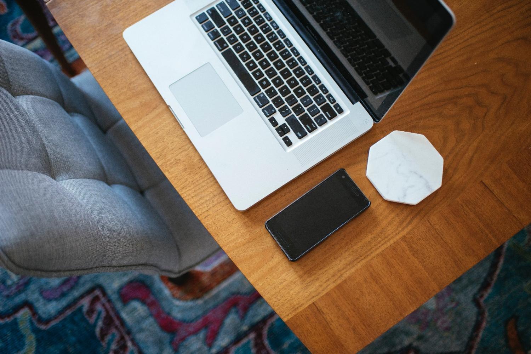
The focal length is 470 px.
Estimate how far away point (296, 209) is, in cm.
73.8
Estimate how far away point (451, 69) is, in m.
0.796
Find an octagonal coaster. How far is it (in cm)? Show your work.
Location: (404, 167)
Edges: (368, 154), (441, 180)
Size in the image = √((441 - 368)² + (180 - 154)²) = 77 px
True size ≈ 12.4 cm
Depth = focal length × true size / size in the image = 470 × 12.4 / 77 = 75.7 cm
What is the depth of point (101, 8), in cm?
81.3
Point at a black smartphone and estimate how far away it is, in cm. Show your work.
Location: (316, 215)
Edges: (277, 242), (357, 186)
Size in the image = √((357 - 277)² + (242 - 186)²) = 98 px
True size ≈ 15.2 cm
Depth = focal length × true size / size in the image = 470 × 15.2 / 98 = 72.9 cm
